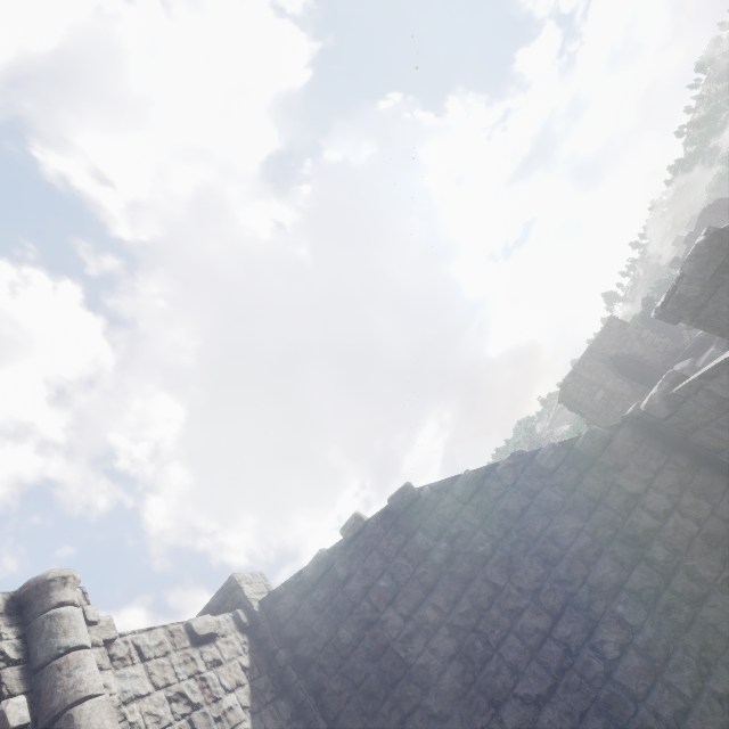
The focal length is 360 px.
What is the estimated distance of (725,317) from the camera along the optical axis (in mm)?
4164

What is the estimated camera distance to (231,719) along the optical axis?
19.1 ft

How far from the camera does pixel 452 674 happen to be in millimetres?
6688

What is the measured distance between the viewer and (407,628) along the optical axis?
286 inches

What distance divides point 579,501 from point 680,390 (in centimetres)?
282

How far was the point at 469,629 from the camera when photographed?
22.7ft

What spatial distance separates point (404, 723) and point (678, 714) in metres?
4.36

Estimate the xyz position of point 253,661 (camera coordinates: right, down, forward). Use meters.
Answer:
(-2.20, 5.89, 7.23)

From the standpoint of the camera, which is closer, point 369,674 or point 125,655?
point 125,655

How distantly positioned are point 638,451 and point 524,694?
4966mm

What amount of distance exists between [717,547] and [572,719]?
12.6ft

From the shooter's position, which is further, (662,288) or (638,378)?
(662,288)

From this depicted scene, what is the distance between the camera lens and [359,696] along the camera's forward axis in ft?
23.0

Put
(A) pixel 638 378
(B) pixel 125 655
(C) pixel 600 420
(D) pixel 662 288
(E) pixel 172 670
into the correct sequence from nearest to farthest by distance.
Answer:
1. (B) pixel 125 655
2. (E) pixel 172 670
3. (C) pixel 600 420
4. (A) pixel 638 378
5. (D) pixel 662 288

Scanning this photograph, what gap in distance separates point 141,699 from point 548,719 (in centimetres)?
633

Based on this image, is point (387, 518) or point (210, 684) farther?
point (387, 518)

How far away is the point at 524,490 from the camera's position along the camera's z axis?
7758 mm

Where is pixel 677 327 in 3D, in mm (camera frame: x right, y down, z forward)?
(56401, -6678, 65750)

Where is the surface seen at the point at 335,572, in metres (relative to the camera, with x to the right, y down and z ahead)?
(-0.65, 4.67, 8.20)

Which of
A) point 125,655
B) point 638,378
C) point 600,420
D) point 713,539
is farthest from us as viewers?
point 638,378

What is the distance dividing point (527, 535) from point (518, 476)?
1170 mm

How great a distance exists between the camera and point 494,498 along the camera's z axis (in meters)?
7.86

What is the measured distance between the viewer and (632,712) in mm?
5777
